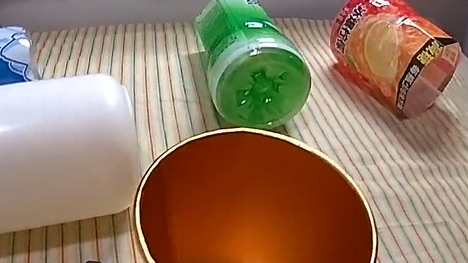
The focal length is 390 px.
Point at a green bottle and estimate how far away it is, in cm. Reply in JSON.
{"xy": [258, 76], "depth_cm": 23.7}
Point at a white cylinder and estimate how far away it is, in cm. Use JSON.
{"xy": [17, 156], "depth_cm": 14.4}
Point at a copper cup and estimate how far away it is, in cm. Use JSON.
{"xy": [255, 234], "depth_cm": 15.4}
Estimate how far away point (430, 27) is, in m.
0.277
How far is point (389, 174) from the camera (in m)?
0.259
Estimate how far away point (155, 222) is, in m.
0.123
